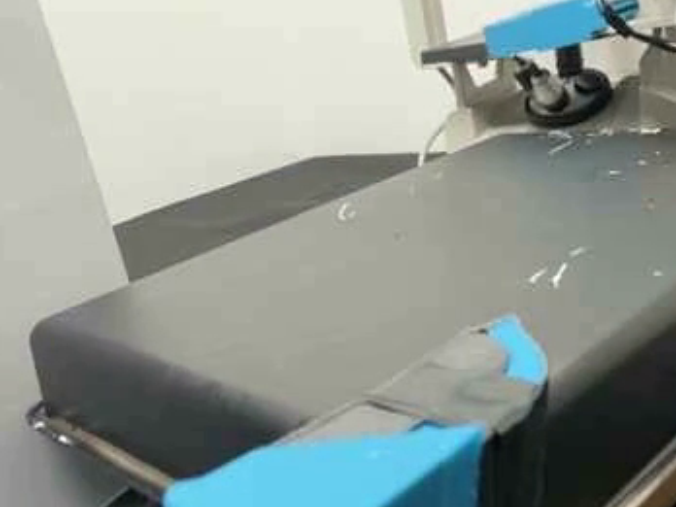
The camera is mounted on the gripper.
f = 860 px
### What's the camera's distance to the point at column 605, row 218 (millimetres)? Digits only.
345

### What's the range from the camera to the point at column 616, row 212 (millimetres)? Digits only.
349

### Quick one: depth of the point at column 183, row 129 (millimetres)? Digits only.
1118

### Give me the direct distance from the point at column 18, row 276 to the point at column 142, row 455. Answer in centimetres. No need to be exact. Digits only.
12

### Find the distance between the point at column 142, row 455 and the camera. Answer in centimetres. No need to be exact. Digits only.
32

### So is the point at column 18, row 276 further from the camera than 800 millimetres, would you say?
no

